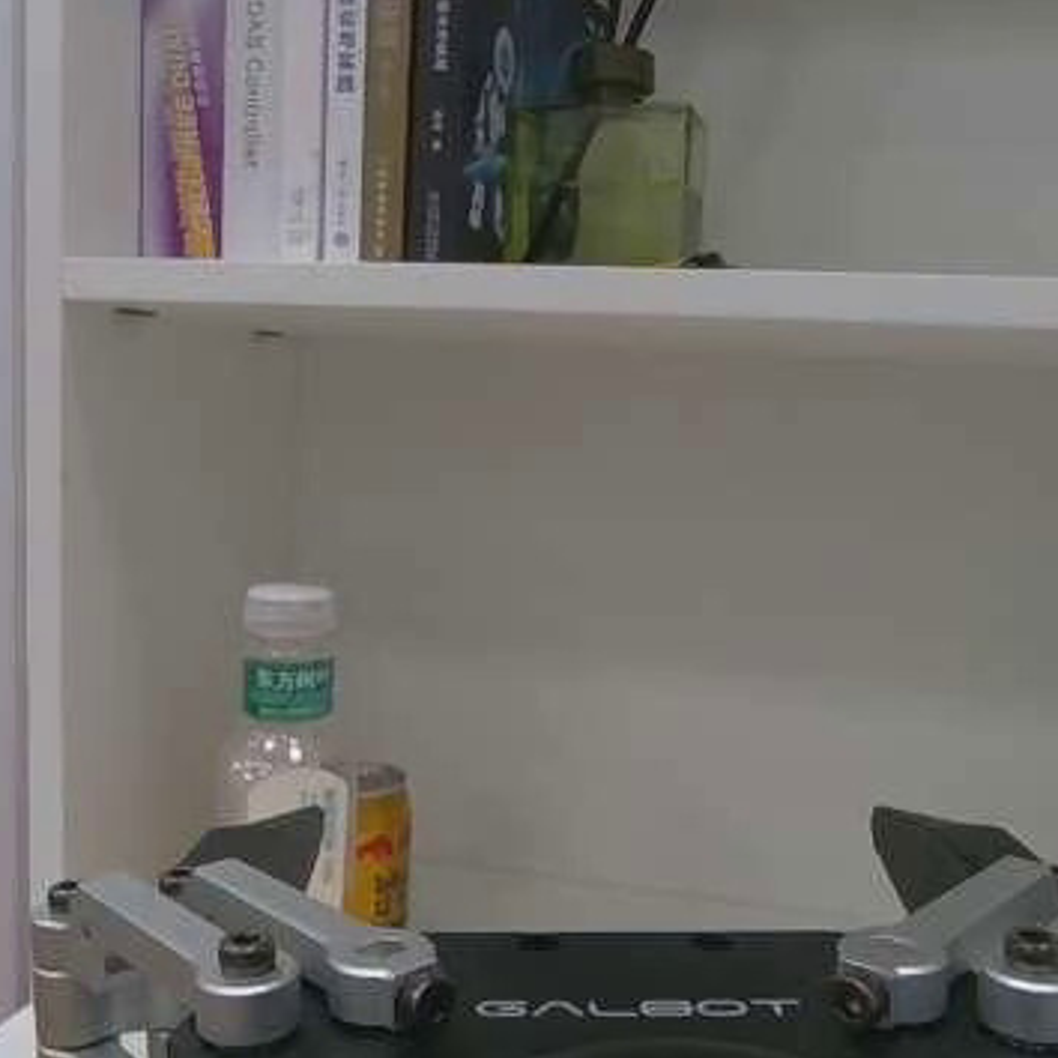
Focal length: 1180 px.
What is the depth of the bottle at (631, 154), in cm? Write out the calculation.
Real size: about 9.2 cm
Edges: (513, 150), (704, 157)
Size in pixels = sqrt((704 - 513)^2 + (157 - 150)^2) = 191 px
Distance from the camera = focal length * real size / size in pixels = 1180 * 9.2 / 191 = 56.8 cm
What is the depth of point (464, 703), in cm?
74.1
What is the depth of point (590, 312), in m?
0.456
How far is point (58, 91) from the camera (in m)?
0.497
